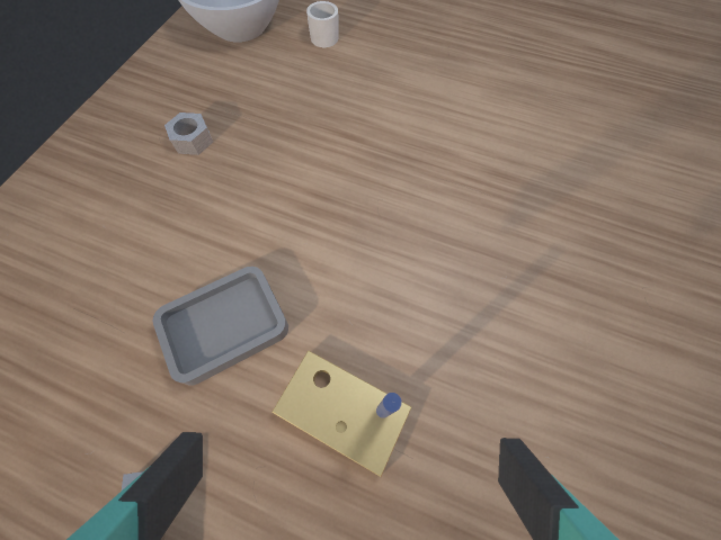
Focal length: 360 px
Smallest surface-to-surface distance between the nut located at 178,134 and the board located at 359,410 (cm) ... 20.6
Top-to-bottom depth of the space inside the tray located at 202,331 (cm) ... 0.8
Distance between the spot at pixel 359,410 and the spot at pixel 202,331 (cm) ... 12.1
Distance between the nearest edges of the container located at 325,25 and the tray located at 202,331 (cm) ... 26.6
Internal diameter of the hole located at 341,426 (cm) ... 0.7
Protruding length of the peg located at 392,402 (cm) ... 6.3
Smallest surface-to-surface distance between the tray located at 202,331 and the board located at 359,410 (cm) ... 2.1
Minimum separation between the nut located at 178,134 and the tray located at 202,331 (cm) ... 13.1
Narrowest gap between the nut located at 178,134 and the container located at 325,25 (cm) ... 15.1
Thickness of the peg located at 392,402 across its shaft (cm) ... 0.9
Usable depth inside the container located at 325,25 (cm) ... 2.4
